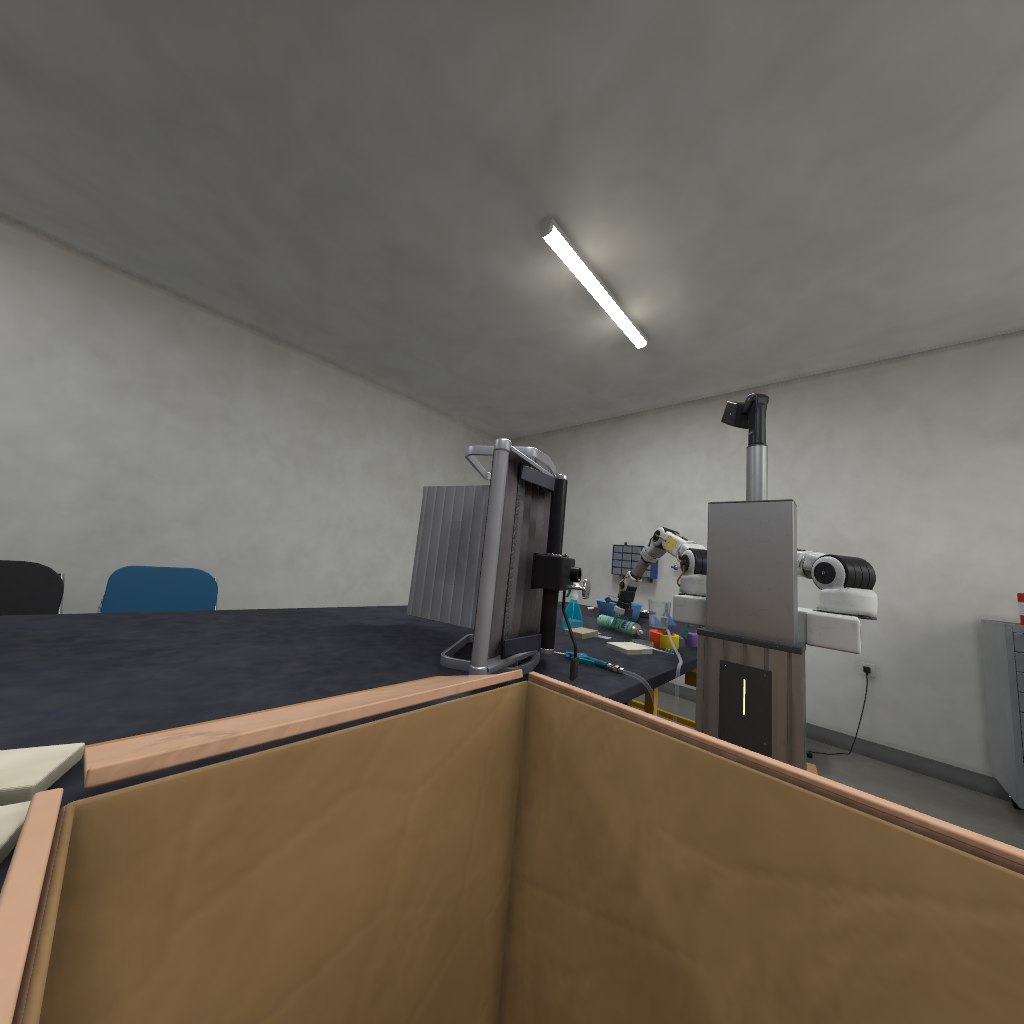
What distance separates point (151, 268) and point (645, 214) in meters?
3.177

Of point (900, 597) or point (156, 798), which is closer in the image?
point (156, 798)

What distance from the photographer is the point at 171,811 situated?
256mm

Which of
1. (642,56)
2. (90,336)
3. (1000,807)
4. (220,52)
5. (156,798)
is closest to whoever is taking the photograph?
(156,798)

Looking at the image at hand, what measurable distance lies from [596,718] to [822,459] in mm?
3314

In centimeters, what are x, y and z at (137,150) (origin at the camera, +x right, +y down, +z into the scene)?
(-174.6, -168.5, 168.0)

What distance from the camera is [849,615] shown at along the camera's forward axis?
92.0 centimetres

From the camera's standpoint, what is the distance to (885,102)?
1.264 meters

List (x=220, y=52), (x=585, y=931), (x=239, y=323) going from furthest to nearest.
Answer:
(x=239, y=323) > (x=220, y=52) > (x=585, y=931)

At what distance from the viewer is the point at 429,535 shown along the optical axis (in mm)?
1402

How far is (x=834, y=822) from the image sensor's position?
30.5 centimetres

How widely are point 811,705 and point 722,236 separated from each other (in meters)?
3.078

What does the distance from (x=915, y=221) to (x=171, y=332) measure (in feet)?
14.717

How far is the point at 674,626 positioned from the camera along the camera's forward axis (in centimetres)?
211.1

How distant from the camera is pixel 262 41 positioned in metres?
1.267

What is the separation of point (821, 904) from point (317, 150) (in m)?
2.590

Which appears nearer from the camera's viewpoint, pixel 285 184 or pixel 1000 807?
pixel 285 184

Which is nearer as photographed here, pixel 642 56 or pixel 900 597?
pixel 642 56

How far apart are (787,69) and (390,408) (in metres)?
3.564

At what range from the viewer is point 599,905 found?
42.0 cm

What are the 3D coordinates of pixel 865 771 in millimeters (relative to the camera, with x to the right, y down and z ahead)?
(2117, 1554, 2158)

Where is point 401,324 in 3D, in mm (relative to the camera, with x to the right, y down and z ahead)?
(-853, -1447, 2782)

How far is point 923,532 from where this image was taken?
236.0 cm
